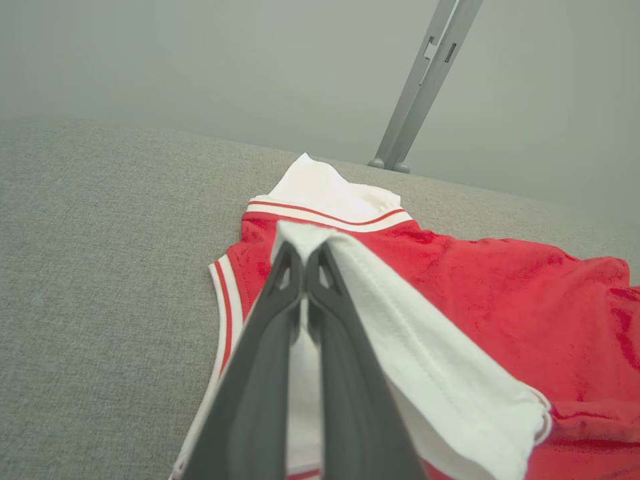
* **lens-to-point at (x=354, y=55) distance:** 603 mm
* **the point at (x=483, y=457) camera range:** 119 mm
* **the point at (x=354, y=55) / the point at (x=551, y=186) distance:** 624 mm
